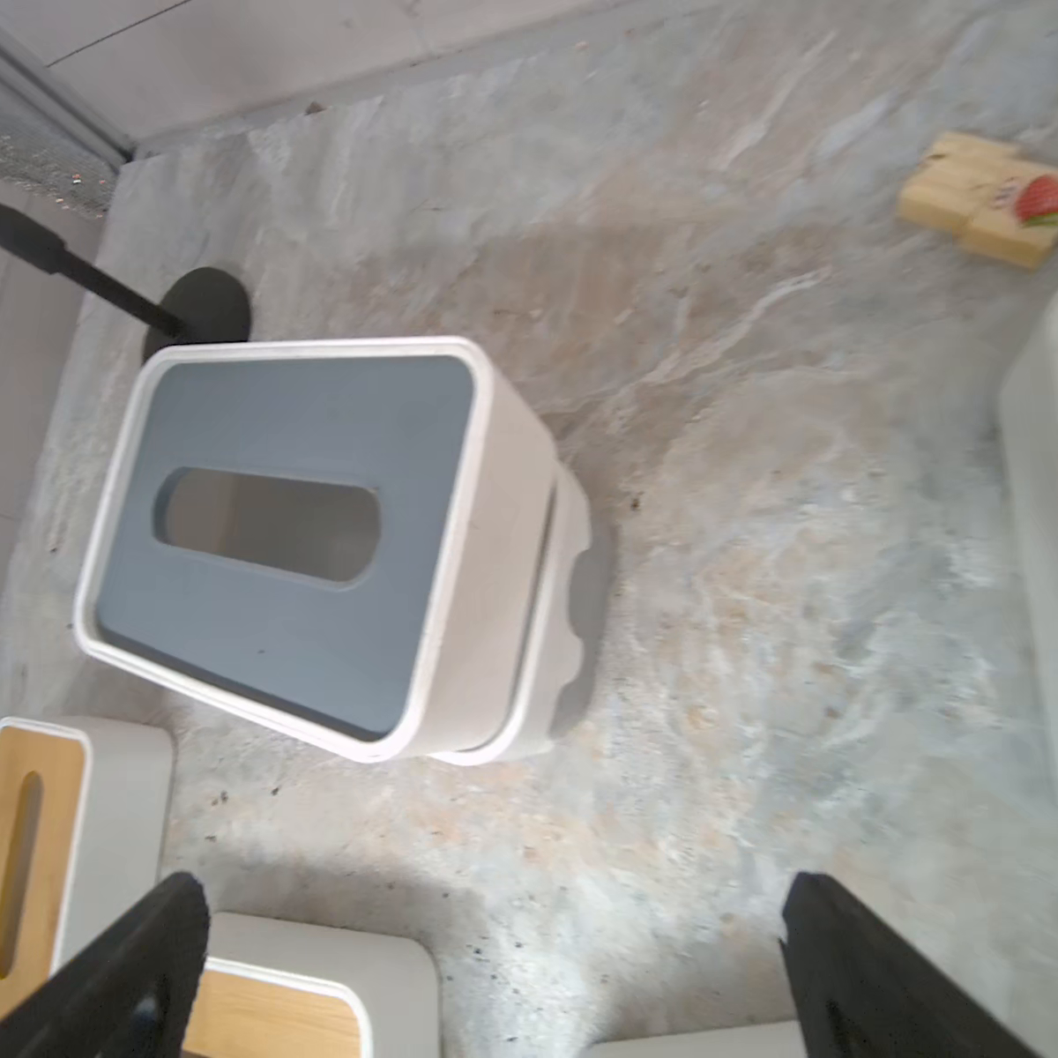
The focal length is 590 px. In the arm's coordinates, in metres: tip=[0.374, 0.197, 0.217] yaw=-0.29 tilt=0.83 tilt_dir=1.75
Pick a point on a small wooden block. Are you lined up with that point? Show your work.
Small wooden block: at (994, 236)
Spot straight below the gripper: (697, 789)
Gap right in the image ≈ 0.140 m
Gap up in the image ≈ 0.215 m
Image right, in the arm's axes = (cos(yaw), sin(yaw)) = (cos(-0.29), sin(-0.29)) = (0.958, -0.286)
Image up, in the arm's axes = (-sin(yaw), cos(yaw)) = (0.286, 0.958)
Move = gap right × image right + gap up × image up = 0.140 × (0.958, -0.286) + 0.215 × (0.286, 0.958) = (0.196, 0.166) m
Goal = tip + move = (0.374, 0.197) + (0.196, 0.166) = (0.570, 0.363) m
Length of the move = √(0.196² + 0.166²) = 0.257 m
Lined up (within 0.02 m)? 0.257 ≥ 0.02, so no
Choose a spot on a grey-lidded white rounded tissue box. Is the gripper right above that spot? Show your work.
Grey-lidded white rounded tissue box: at (348, 567)
Spot straight below the gripper: (697, 789)
Gap right in the image ≈ -0.083 m
Gap up in the image ≈ 0.073 m
Image right, in the arm's axes = (cos(yaw), sin(yaw)) = (cos(-0.29), sin(-0.29)) = (0.958, -0.286)
Image up, in the arm's axes = (-sin(yaw), cos(yaw)) = (0.286, 0.958)
Move = gap right × image right + gap up × image up = -0.083 × (0.958, -0.286) + 0.073 × (0.286, 0.958) = (-0.059, 0.094) m
Goal = tip + move = (0.374, 0.197) + (-0.059, 0.094) = (0.315, 0.291) m
Length of the move = √((-0.059)² + 0.094²) = 0.111 m
Lined up (within 0.02 m)? 0.111 ≥ 0.02, so no
